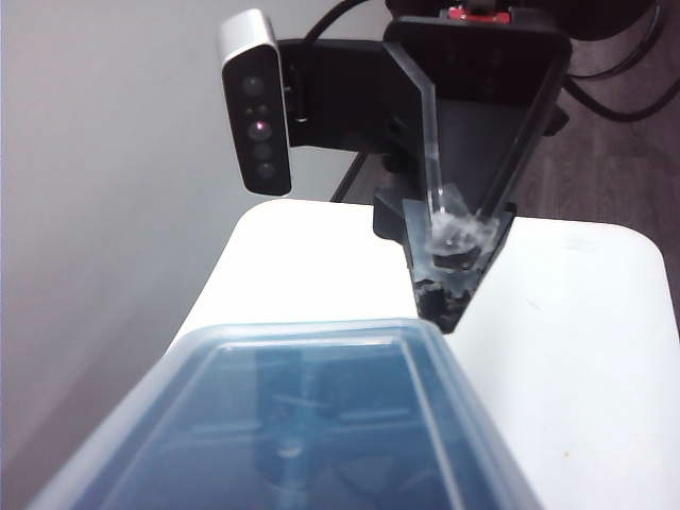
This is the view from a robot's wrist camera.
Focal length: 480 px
Operator: Depth check: which is nearer the camera, the spot at [290, 54] or the spot at [600, 304]?
Robot: The spot at [290, 54].
Operator: What's the depth of the spot at [597, 325] in this frame?
Robot: 44.0 centimeters.
Operator: closer one? the spot at [338, 186] / the spot at [333, 140]
Robot: The spot at [333, 140].
Operator: Depth of the spot at [140, 292] from the viewer?
Robot: 86.5 centimeters.
Operator: How much distance separates the camera from the spot at [15, 152]?
Robot: 61.6 centimeters.
Operator: I want to know how far the spot at [140, 292] is from the spot at [338, 186].
Robot: 97.1 centimeters.
